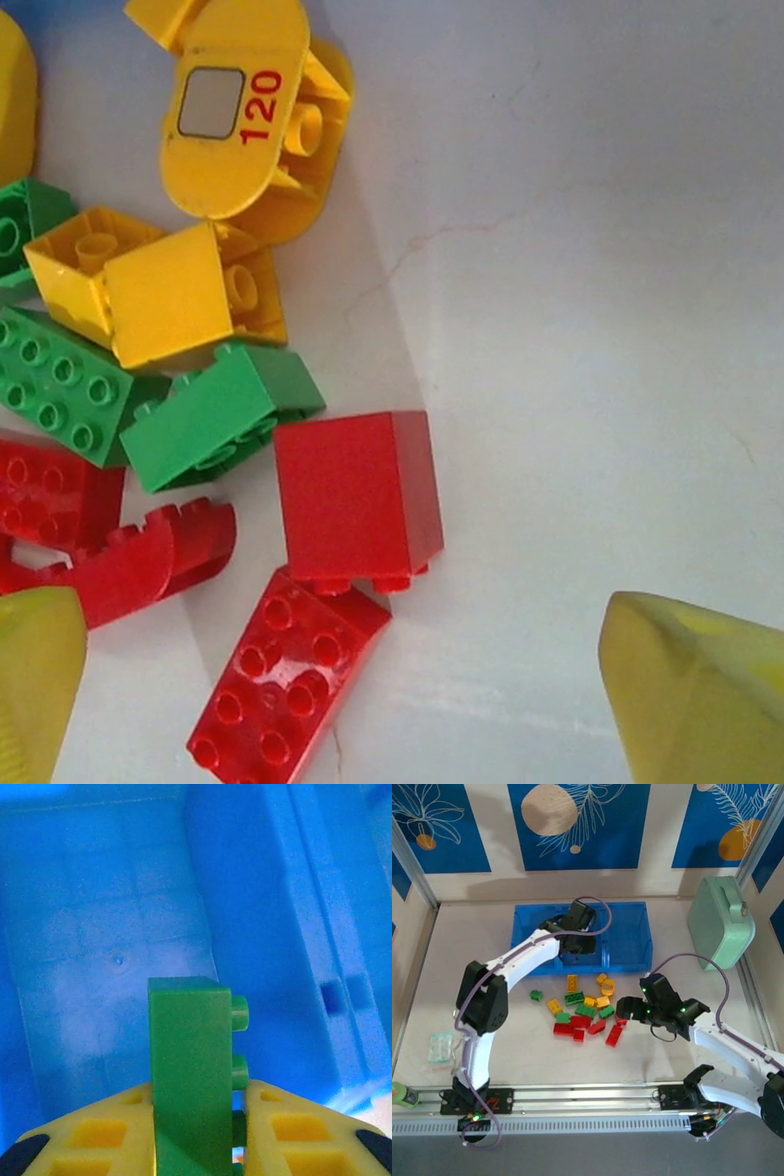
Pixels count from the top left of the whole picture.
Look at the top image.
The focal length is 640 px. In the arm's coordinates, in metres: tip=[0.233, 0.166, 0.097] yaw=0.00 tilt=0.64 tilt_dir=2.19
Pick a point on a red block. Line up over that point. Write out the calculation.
Red block: at (360, 495)
Where the gripper would land: (468, 530)
Error right in the picture: about -0.019 m
Error up in the picture: about 0.012 m
Picture right, in the arm's axes = (cos(yaw), sin(yaw)) = (cos(0.00), sin(0.00)) = (1.000, 0.000)
Picture up, in the arm's axes = (-sin(yaw), cos(yaw)) = (0.000, 1.000)
Move = error right * picture right + error up * picture up = -0.019 * (1.000, 0.000) + 0.012 * (0.000, 1.000) = (-0.019, 0.012) m
Target = tip + move = (0.233, 0.166) + (-0.019, 0.012) = (0.214, 0.178) m
Length of the move = sqrt((-0.019)^2 + 0.012^2) = 0.022 m
Already lined up (within 0.02 m)? 0.022 >= 0.02, so no
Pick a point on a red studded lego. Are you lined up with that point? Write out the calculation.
Red studded lego: at (290, 694)
Where the gripper would land: (468, 530)
Error right in the picture: about -0.043 m
Error up in the picture: about -0.043 m
Picture right, in the arm's axes = (cos(yaw), sin(yaw)) = (cos(0.00), sin(0.00)) = (1.000, 0.000)
Picture up, in the arm's axes = (-sin(yaw), cos(yaw)) = (0.000, 1.000)
Move = error right * picture right + error up * picture up = -0.043 * (1.000, 0.000) + (-0.043) * (0.000, 1.000) = (-0.043, -0.043) m
Target = tip + move = (0.233, 0.166) + (-0.043, -0.043) = (0.190, 0.123) m
Length of the move = sqrt((-0.043)^2 + (-0.043)^2) = 0.061 m
Lined up (within 0.02 m)? 0.061 >= 0.02, so no
